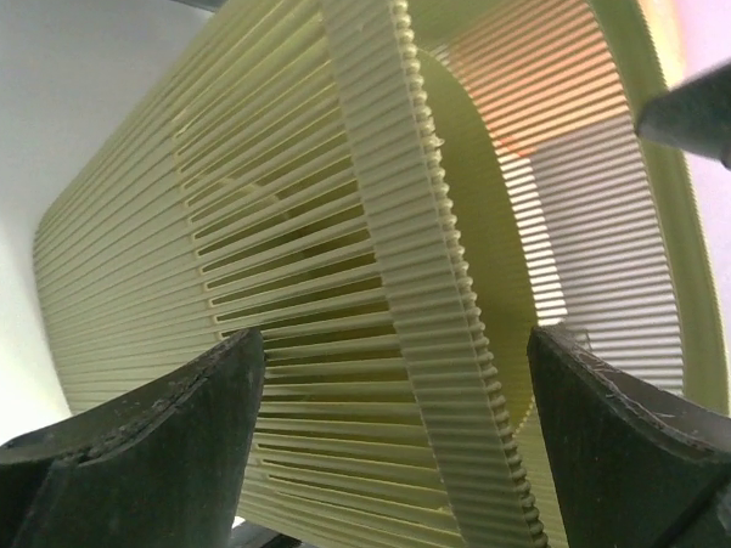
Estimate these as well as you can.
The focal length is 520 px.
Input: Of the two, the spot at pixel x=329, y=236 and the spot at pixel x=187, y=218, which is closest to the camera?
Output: It's the spot at pixel x=329, y=236.
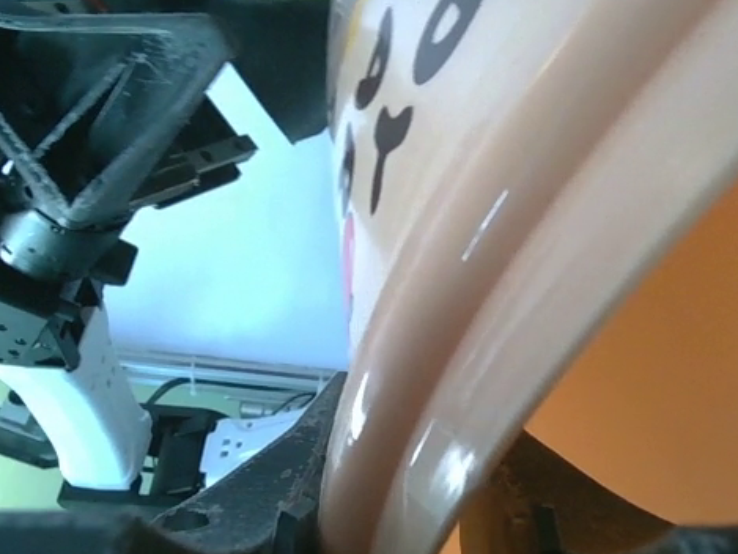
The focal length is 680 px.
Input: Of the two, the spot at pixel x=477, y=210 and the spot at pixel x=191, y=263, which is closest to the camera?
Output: It's the spot at pixel x=477, y=210.
